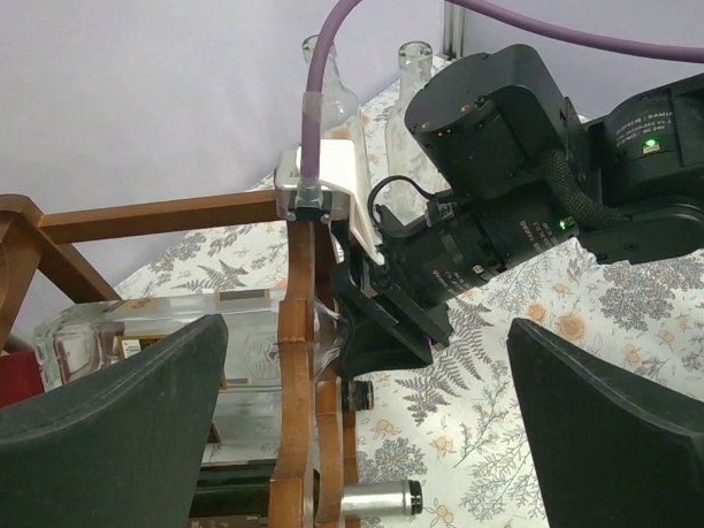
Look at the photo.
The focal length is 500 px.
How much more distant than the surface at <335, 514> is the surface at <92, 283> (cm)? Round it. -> 9cm
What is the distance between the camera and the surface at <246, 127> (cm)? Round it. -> 67cm
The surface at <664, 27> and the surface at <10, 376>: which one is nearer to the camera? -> the surface at <10, 376>
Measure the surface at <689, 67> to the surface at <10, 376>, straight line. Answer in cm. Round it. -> 82cm
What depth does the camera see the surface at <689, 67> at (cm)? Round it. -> 64cm
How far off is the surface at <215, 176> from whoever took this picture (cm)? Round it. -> 68cm
